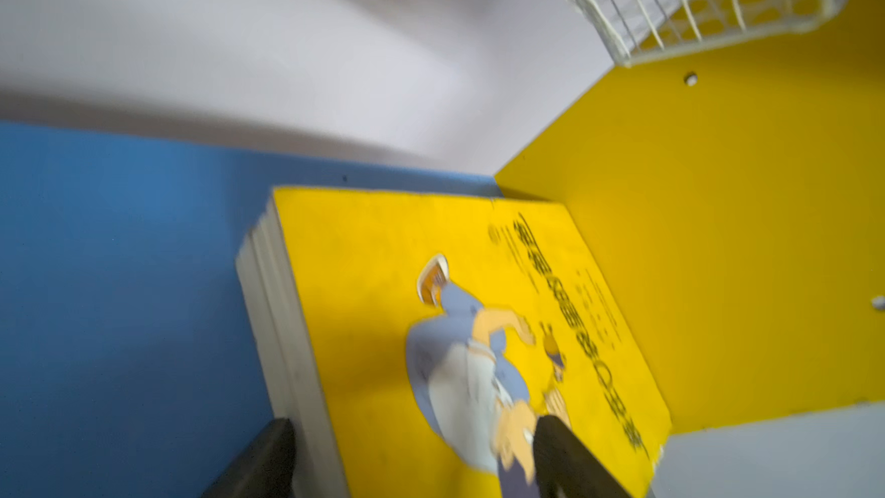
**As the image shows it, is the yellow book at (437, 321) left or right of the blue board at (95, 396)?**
right

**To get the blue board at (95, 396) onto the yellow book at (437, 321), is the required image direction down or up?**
up

